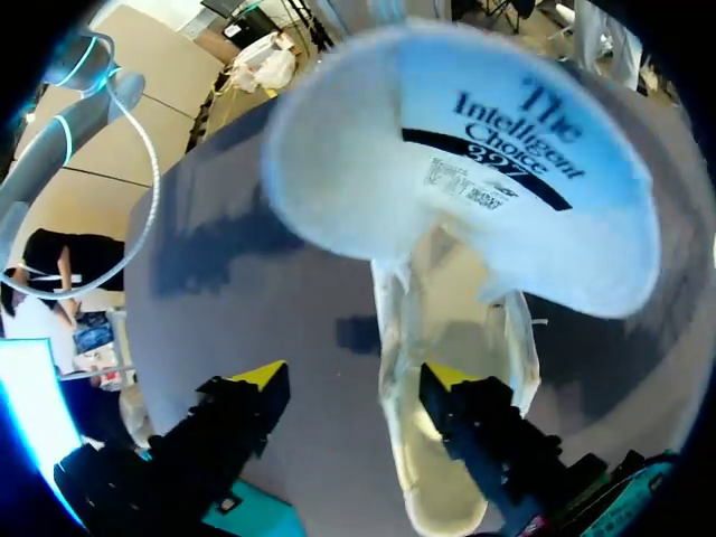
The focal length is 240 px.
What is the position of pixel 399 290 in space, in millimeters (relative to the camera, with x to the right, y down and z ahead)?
(34, 13, 181)

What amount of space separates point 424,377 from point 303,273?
0.158 metres

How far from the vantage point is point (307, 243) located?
224 mm

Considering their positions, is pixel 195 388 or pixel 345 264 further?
pixel 195 388

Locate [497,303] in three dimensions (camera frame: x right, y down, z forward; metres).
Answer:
(0.108, 0.023, 0.157)

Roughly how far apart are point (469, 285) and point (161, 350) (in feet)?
1.831

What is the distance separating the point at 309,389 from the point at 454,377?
0.183m

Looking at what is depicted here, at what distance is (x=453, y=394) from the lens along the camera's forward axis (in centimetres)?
7.1

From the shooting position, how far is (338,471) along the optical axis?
20.8cm

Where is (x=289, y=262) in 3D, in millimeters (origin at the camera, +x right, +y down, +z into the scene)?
(-67, -12, 231)

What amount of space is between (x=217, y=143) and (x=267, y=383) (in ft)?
1.255

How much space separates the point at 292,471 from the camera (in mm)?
233

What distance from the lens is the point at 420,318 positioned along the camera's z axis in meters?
0.162

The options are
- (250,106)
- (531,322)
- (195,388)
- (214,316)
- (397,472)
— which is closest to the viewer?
(531,322)

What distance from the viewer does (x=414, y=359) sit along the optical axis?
0.512 feet

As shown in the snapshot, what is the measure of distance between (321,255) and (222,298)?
158mm

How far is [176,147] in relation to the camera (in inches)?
56.94

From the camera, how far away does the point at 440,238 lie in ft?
0.590

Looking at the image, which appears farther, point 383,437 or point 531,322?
point 383,437

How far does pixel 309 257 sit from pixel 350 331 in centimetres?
7.9

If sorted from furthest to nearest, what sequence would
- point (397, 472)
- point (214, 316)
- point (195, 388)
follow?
point (195, 388), point (214, 316), point (397, 472)

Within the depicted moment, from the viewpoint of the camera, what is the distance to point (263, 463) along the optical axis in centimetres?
25.2

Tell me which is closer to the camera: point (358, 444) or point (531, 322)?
point (531, 322)
